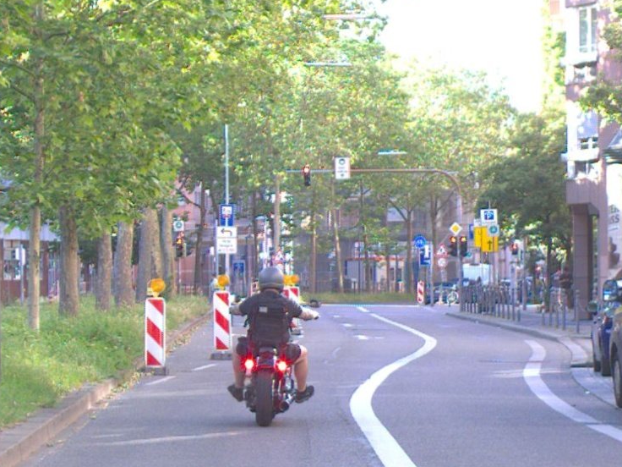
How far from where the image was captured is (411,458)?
2359 centimetres

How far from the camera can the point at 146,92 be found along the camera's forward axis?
4655 centimetres

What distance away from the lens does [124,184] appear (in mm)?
45795

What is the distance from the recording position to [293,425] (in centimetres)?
2824

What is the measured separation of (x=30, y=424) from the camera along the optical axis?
25.0m

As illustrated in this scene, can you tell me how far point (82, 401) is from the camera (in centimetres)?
2945
